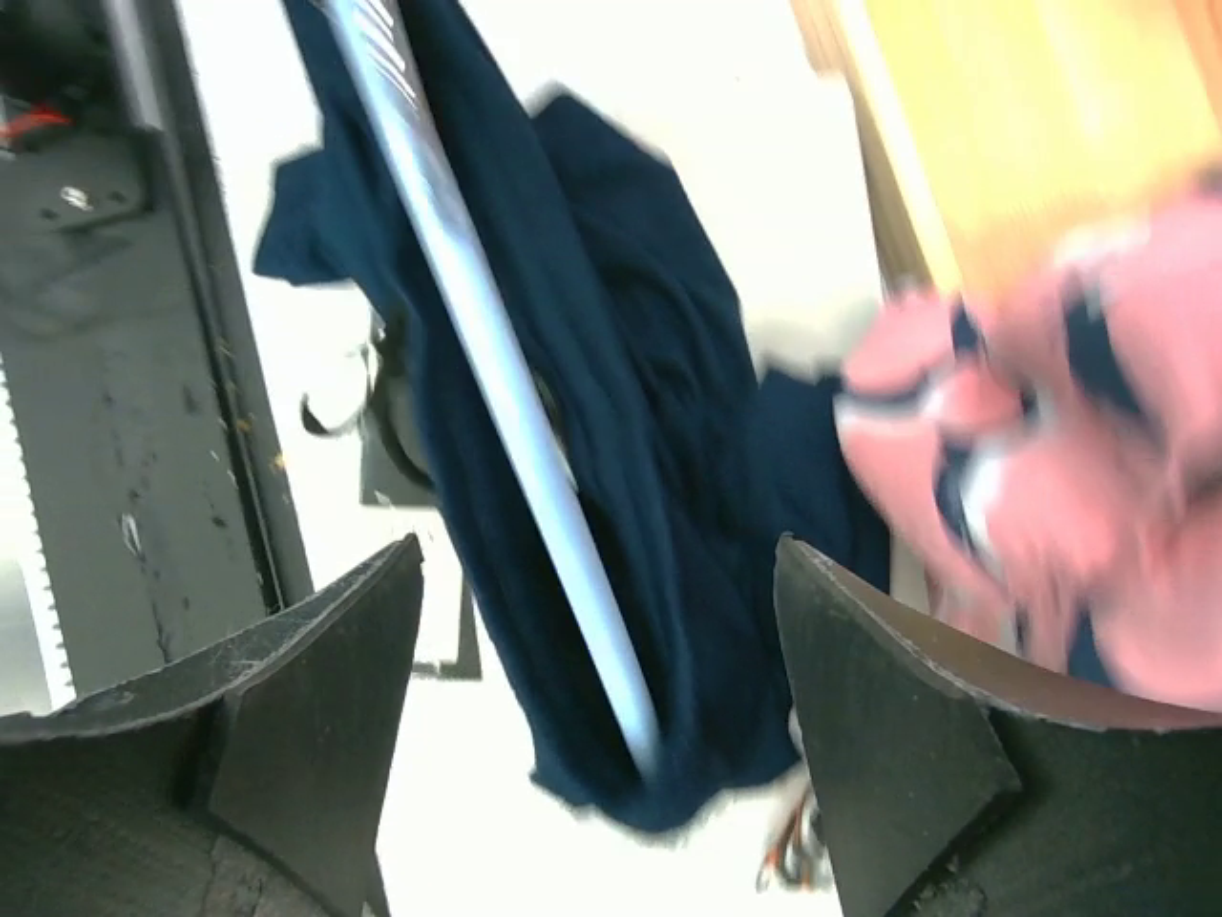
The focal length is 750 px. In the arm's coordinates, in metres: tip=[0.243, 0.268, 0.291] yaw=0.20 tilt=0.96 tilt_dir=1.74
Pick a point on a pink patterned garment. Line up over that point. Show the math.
Pink patterned garment: pixel (1033, 434)
Going straight down, the gripper lands at: (586, 544)
Gap right in the image ~ 0.125 m
Gap up in the image ~ 0.033 m
Image right, in the arm's axes = (cos(yaw), sin(yaw)) = (cos(0.20), sin(0.20)) = (0.980, 0.199)
Image up, in the arm's axes = (-sin(yaw), cos(yaw)) = (-0.199, 0.980)
Move = gap right * image right + gap up * image up = 0.125 * (0.980, 0.199) + 0.033 * (-0.199, 0.980) = (0.116, 0.057) m
Target = tip + move = (0.243, 0.268) + (0.116, 0.057) = (0.359, 0.325) m
Length of the move = sqrt(0.116**2 + 0.057**2) = 0.129 m
Lined up before moving (within 0.02 m)? 0.129 >= 0.02, so no
